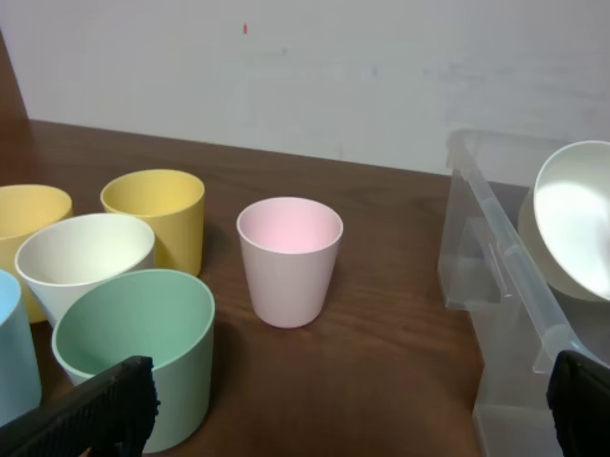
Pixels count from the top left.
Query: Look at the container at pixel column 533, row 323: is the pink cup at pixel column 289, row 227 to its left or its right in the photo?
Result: left
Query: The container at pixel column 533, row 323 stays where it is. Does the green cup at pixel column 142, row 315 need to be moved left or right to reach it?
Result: right
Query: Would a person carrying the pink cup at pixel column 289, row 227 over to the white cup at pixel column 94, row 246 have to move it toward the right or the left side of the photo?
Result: left
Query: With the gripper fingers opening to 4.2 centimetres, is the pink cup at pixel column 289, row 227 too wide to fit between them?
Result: yes
